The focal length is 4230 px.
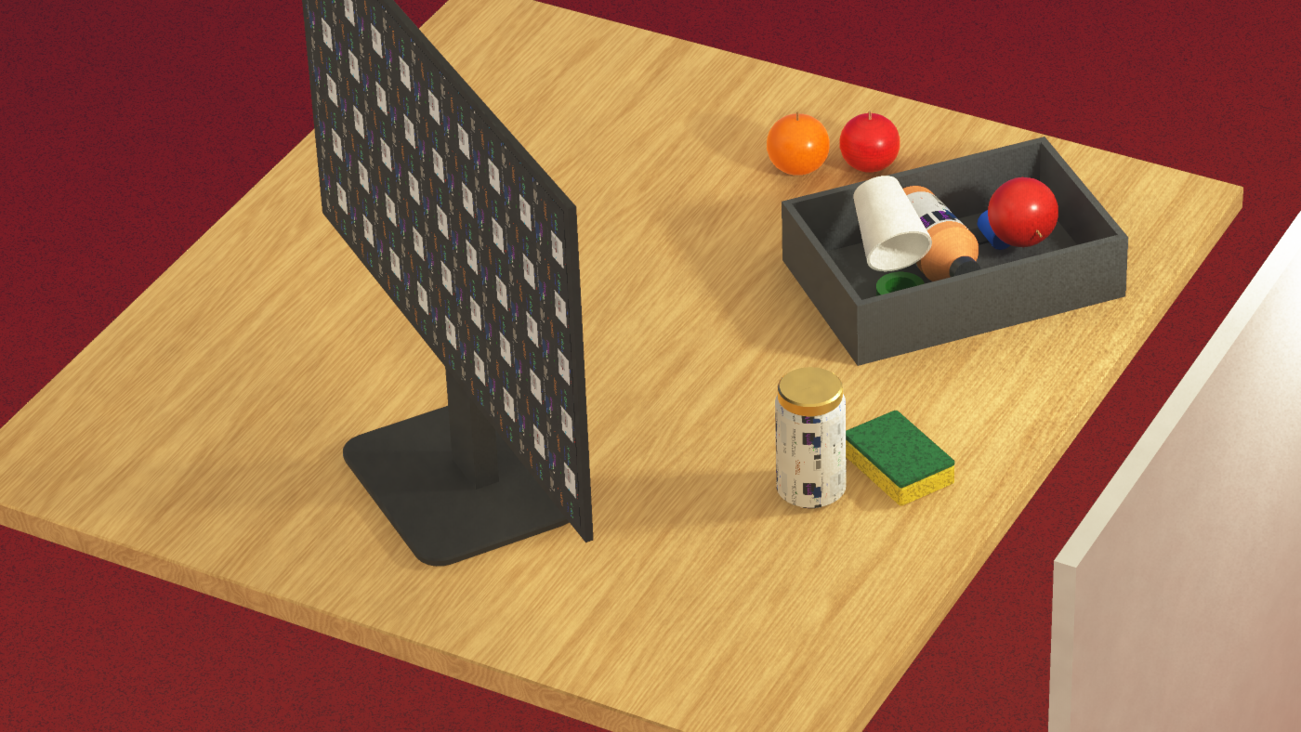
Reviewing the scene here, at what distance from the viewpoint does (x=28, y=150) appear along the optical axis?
593.8cm

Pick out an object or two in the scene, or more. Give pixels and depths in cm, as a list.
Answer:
- cup [889, 225]: 428.1 cm
- monitor [456, 284]: 395.1 cm

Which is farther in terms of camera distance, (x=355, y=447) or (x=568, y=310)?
(x=355, y=447)

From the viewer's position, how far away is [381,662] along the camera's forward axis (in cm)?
504.0

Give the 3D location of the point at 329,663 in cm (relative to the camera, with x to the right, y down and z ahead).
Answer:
(-38.3, 35.5, 504.1)

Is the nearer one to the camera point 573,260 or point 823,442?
point 573,260

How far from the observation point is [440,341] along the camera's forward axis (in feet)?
13.284

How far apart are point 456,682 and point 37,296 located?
994mm

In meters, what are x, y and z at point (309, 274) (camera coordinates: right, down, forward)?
(-0.357, -0.096, 4.433)

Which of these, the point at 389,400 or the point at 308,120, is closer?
the point at 389,400

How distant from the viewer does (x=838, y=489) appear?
13.419 feet

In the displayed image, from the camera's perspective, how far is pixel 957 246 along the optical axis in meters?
4.315

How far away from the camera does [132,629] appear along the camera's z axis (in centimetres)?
510.3

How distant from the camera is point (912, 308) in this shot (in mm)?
4260

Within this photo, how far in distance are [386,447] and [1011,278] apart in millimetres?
658

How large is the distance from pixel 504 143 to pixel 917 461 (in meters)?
0.620

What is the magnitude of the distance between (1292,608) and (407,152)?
98.3 centimetres

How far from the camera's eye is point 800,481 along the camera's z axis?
13.357ft
